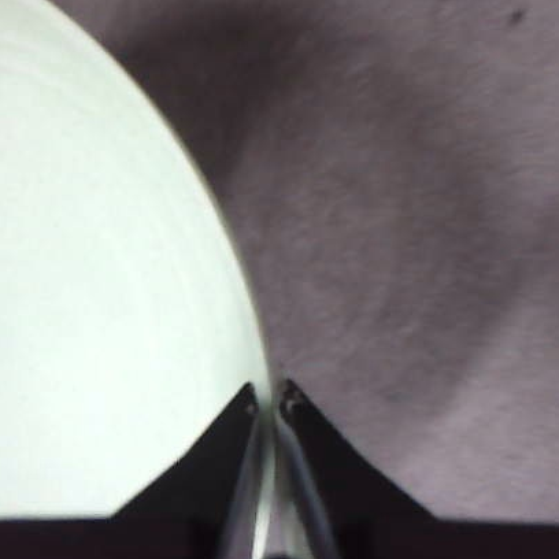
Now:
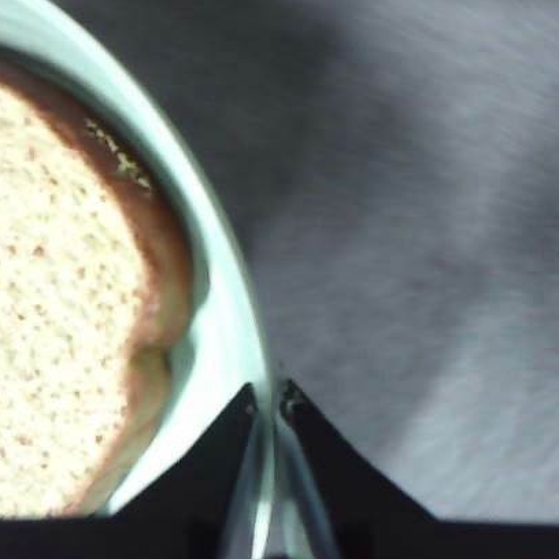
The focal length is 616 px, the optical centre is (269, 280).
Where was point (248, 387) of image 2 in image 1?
on the gripper
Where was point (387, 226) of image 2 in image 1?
[301, 149]
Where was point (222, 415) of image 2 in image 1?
on the gripper
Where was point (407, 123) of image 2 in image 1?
[321, 73]
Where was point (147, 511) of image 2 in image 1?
on the gripper
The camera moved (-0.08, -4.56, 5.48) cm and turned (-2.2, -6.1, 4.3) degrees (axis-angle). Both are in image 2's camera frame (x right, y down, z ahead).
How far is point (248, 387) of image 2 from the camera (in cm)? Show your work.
Match in image 1: it moves with the camera, so can't triangulate
Estimated depth ≈ 12.8 cm
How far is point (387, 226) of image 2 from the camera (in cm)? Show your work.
Match in image 1: (301, 149)
Lens distortion: small
With the camera's turn undone = (301, 149) rotated by (2.2, 6.1, -4.3) degrees = (357, 118)
Shift in y = 118 - 226 = -108 px
Pixels from centre = 118 - 280 = -162 px
Depth = (focal length * move down - pixels from centre * move ahead) / shift = (616 * (-4.56) - (-162) * 5.48) / (-108) = (-2808.96 - (-887.76)) / (-108) = -1921.2 / (-108) = 17.8 cm
